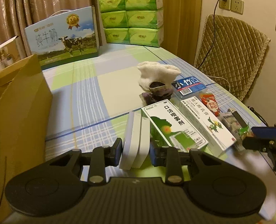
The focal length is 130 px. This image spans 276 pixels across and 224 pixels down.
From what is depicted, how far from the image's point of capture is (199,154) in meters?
0.087

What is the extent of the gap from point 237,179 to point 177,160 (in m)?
0.042

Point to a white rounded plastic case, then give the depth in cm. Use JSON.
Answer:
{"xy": [135, 139], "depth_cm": 13.9}

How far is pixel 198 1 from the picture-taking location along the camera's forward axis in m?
0.587

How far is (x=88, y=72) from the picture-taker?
38.8 cm

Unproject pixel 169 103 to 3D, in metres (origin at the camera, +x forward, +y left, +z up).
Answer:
(0.237, -0.057, 0.015)

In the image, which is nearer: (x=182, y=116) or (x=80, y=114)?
(x=182, y=116)

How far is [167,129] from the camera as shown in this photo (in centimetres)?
19.6

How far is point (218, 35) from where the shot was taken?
58.9 centimetres

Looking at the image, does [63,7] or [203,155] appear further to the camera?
[63,7]

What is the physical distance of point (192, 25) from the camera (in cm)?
70.8

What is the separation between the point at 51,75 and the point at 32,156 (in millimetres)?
349

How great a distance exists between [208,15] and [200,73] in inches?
24.04

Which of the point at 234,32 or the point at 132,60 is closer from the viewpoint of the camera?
the point at 132,60

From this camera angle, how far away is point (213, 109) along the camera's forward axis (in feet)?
0.792

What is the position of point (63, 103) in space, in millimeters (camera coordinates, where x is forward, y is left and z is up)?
(289, 179, 20)

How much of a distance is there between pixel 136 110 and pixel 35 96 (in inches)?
8.21

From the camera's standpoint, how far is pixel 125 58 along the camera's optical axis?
0.449 m
